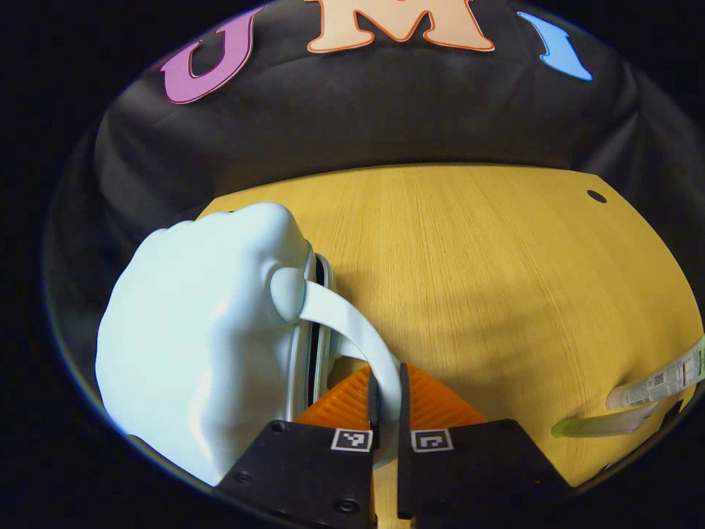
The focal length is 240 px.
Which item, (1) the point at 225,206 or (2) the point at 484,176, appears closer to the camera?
(2) the point at 484,176

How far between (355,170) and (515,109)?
40.0 centimetres

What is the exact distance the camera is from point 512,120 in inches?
12.66

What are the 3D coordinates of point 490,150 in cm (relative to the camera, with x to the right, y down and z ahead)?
(29.5, -29.6, 40.3)

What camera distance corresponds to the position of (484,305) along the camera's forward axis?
0.745ft

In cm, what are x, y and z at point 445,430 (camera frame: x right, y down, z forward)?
(3.0, 7.0, 6.0)

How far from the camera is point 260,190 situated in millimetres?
532

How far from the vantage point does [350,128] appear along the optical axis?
1.334 ft

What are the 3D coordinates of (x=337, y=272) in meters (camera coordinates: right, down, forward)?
(-0.020, 0.011, 0.306)

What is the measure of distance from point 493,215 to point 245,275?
0.355 meters

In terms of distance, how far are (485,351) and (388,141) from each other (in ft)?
1.527

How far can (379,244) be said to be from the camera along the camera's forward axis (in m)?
0.325

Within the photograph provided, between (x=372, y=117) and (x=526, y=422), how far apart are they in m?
0.583

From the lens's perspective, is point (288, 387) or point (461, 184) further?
point (461, 184)

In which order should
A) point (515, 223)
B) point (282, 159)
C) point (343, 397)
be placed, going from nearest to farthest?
1. point (343, 397)
2. point (515, 223)
3. point (282, 159)

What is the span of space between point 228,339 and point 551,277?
341 mm

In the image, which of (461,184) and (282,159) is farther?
(282,159)

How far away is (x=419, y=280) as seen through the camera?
0.270 meters

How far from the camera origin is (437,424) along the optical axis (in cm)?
7.2

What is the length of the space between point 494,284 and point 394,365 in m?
0.193

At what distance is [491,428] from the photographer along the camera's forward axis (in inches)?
2.14

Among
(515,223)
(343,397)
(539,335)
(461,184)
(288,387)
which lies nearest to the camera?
(343,397)

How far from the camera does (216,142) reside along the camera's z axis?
41.3 cm
